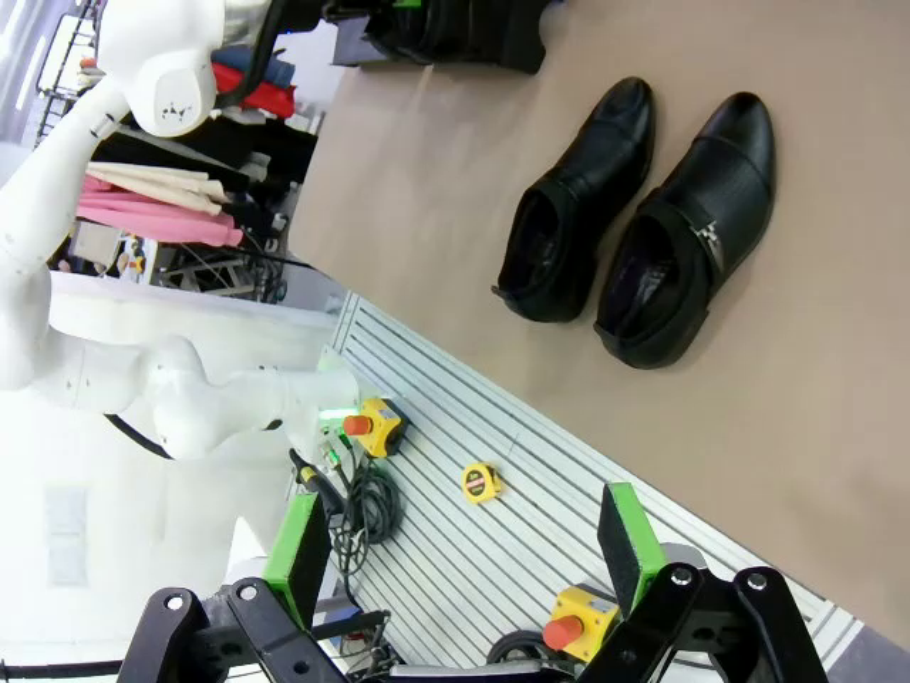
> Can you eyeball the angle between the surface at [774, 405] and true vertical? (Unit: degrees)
90 degrees.
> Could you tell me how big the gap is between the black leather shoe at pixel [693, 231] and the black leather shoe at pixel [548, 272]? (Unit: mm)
52 mm.
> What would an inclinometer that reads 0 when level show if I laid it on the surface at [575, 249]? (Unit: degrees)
87 degrees.
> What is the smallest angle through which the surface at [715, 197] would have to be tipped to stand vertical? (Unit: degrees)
50 degrees.
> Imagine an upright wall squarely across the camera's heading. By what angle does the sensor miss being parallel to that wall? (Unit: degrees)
45 degrees.
